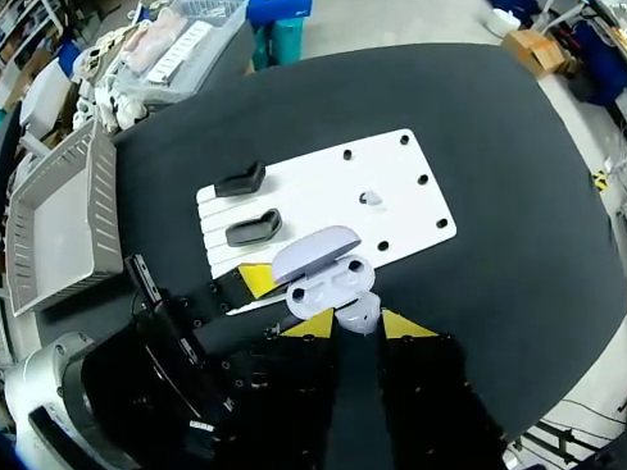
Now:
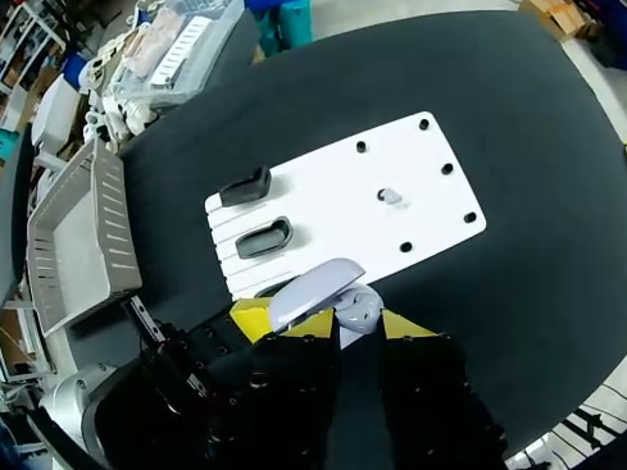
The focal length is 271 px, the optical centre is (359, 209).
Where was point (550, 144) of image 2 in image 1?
[519, 164]
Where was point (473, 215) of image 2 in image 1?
[445, 222]
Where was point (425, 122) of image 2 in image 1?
[405, 138]
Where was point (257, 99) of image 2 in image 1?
[254, 103]
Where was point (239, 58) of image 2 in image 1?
[233, 67]
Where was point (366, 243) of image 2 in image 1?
hidden
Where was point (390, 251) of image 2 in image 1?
[369, 248]
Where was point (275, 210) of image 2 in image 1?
[264, 205]
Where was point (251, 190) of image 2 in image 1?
[245, 184]
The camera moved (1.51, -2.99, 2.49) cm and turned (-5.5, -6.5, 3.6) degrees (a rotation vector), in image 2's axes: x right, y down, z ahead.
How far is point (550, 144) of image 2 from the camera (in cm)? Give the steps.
In image 1: (519, 164)
Lens distortion: too large to triangulate
Depth ~ 31.5 cm
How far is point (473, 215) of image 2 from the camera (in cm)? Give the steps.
In image 1: (445, 222)
Lens distortion: too large to triangulate
Depth ~ 28.2 cm
